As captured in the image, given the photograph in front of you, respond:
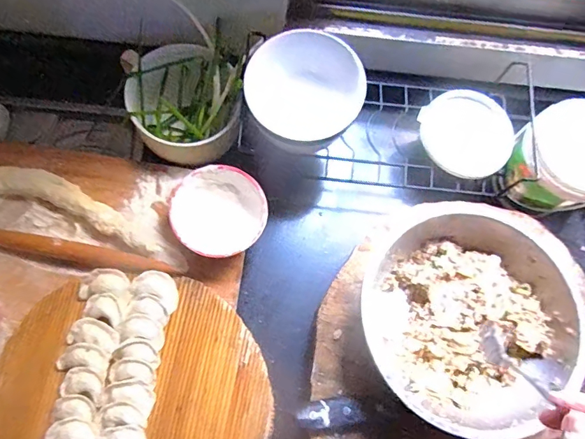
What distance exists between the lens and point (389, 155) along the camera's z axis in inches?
24.33

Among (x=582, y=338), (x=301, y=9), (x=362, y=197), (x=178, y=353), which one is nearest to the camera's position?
(x=582, y=338)

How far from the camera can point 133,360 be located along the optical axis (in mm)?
486

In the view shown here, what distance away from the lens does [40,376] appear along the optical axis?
493 mm

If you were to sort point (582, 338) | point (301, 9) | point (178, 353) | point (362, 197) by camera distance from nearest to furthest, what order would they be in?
point (582, 338)
point (178, 353)
point (301, 9)
point (362, 197)

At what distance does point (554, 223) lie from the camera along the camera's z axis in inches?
26.43

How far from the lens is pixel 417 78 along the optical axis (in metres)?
0.648

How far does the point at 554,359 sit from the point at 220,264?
39.1cm

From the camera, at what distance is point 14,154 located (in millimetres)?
625

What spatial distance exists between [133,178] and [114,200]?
40 mm

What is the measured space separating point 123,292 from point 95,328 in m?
0.053

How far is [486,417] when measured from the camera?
45.3 cm

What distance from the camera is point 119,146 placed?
0.675 meters

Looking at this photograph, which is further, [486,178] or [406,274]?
[486,178]

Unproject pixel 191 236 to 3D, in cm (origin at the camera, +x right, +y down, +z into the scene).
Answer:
(-12.0, 2.2, 51.6)

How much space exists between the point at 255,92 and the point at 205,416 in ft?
1.267

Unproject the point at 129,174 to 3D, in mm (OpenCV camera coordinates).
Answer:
(-221, -59, 594)

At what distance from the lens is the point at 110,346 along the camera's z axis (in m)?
0.494

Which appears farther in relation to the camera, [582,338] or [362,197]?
[362,197]

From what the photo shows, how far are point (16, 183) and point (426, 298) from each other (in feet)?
1.670

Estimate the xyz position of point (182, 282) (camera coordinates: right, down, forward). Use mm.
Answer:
(-137, 80, 535)

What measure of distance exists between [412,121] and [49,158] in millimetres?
531
